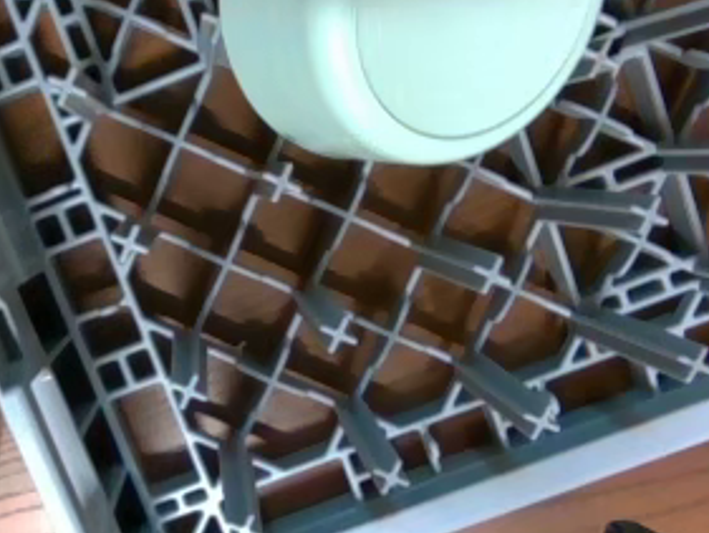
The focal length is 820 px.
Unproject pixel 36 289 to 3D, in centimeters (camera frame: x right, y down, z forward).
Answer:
(-12.5, 0.9, 30.7)

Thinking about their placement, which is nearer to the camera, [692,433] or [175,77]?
[175,77]

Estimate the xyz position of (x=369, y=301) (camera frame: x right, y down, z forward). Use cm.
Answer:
(0.5, 1.6, 36.4)

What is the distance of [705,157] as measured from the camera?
351 millimetres

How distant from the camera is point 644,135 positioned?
1.212 ft

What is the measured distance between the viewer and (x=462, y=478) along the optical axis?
361 millimetres

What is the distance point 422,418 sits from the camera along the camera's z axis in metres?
0.362

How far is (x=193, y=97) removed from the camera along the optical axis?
333 millimetres

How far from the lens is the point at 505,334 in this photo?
0.372 metres

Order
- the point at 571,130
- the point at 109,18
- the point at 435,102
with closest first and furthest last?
the point at 435,102
the point at 109,18
the point at 571,130

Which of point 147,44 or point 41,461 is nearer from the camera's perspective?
point 41,461

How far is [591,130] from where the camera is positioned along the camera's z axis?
1.161ft

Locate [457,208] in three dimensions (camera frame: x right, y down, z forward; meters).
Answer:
(0.040, -0.024, 0.359)

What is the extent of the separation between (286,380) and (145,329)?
6.3cm

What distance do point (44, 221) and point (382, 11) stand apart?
6.76 inches

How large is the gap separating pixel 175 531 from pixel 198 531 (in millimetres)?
11

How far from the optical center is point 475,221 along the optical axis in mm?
364

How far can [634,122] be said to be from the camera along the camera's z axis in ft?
1.210

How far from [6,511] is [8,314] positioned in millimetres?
138

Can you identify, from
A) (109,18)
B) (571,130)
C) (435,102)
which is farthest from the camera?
(571,130)

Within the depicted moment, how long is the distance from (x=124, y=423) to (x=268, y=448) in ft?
0.213

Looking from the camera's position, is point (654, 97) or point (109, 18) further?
point (654, 97)

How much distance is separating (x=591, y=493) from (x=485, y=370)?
90 mm
